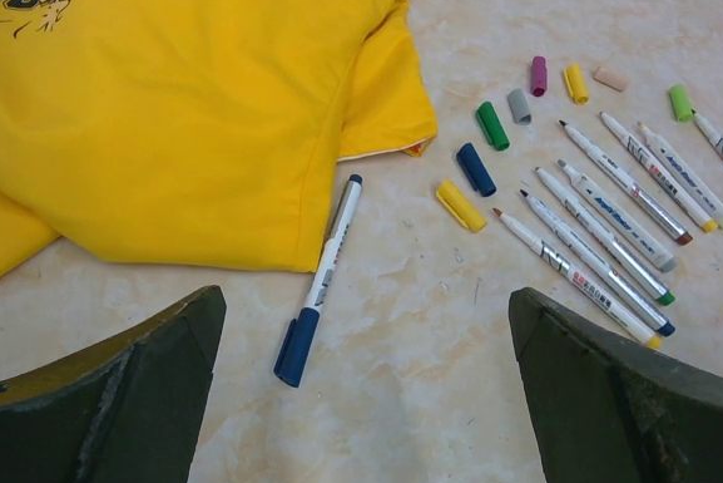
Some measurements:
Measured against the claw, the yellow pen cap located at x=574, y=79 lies right.
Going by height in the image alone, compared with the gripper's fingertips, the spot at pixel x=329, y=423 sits lower.
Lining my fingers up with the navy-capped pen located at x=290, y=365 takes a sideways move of 4 cm left.
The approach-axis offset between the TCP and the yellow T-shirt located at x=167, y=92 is 15 cm.
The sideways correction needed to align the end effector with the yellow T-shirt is 11 cm left.
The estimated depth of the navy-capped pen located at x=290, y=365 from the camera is 25 cm.
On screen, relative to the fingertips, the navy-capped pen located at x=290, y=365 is lower.
